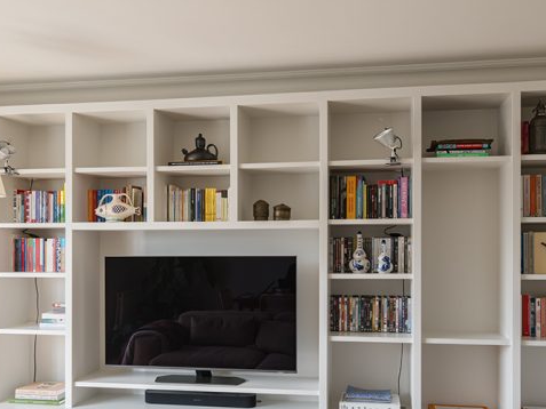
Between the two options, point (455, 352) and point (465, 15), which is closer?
point (465, 15)

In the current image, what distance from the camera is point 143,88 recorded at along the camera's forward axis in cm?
388

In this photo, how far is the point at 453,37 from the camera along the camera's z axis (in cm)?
314

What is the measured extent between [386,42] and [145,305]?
6.60 ft

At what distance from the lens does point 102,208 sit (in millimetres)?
3600

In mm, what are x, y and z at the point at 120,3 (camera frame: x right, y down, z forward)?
(-650, -847, 2736)

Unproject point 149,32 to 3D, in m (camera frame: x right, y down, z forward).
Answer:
(-0.60, -0.82, 3.07)

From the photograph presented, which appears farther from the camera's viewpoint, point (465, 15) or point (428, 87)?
point (428, 87)

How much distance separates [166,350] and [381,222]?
4.89 feet

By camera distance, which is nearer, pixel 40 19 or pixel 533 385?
pixel 40 19

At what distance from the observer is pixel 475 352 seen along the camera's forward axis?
3.56 meters

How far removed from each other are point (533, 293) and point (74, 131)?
2843 millimetres

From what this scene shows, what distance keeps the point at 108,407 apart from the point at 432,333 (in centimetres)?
195

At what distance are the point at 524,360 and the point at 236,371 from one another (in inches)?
66.5

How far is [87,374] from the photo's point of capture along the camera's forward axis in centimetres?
380

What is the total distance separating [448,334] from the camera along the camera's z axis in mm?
3459

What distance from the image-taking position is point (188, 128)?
3.93 meters

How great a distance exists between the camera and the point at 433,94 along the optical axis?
11.1 ft

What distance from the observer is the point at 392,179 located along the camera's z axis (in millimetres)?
3689

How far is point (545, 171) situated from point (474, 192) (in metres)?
0.40

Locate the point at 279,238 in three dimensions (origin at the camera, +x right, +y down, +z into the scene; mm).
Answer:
(42, 215, 3768)
